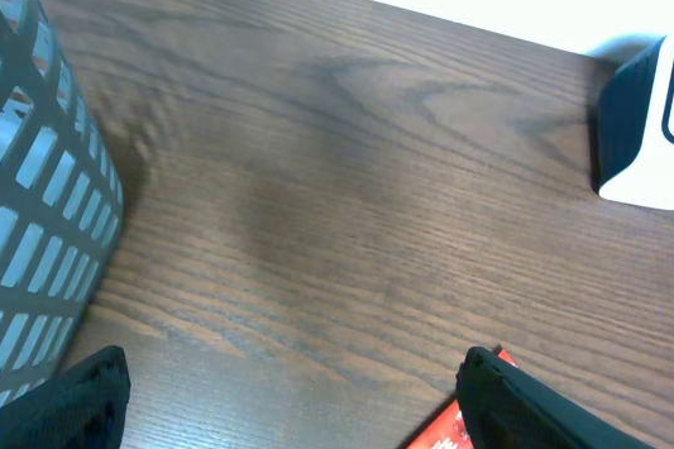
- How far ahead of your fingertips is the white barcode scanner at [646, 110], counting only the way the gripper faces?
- about 24.8 centimetres
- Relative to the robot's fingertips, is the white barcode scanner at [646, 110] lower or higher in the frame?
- higher
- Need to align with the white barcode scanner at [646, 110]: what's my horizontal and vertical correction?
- right by 27.1 centimetres, up by 1.2 centimetres
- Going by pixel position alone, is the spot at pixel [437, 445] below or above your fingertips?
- below
